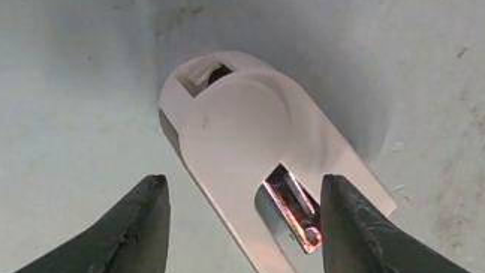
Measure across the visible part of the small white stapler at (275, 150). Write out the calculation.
Physical span ≈ 3.3 cm
Edge pixels: (211, 203), (321, 113)
Span in the image = √((321 − 211)² + (203 − 113)²) = 142 px
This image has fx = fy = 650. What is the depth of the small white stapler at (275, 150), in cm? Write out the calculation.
Depth = focal length × physical span ÷ span in the image = 650 × 3.3 ÷ 142 = 15.1 cm
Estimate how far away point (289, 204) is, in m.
0.157
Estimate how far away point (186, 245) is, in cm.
18.0
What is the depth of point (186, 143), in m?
0.141
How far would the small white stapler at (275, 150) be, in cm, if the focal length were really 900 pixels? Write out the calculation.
Depth = focal length × physical span ÷ span in the image = 900 × 3.3 ÷ 142 = 20.9 cm
